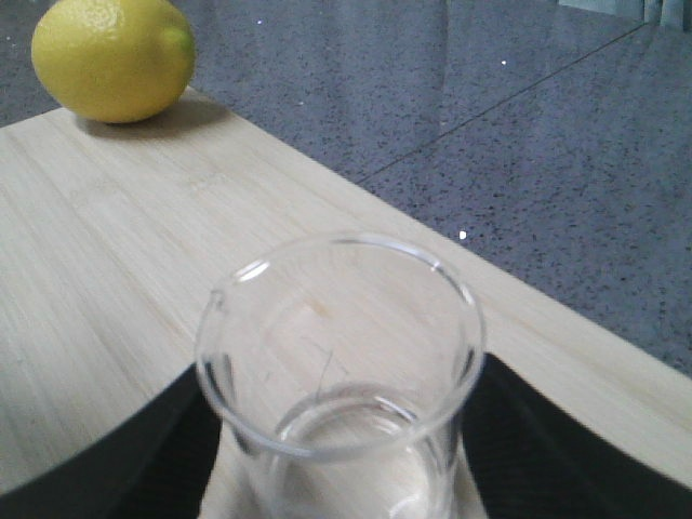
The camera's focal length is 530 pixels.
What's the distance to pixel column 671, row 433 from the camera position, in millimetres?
133 mm.
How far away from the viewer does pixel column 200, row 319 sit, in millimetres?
174 mm.
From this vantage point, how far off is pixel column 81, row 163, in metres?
0.251 m.
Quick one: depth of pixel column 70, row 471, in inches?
2.8 in.
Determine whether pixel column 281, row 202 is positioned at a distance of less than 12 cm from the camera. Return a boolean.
False
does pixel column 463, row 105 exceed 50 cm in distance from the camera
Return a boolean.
False
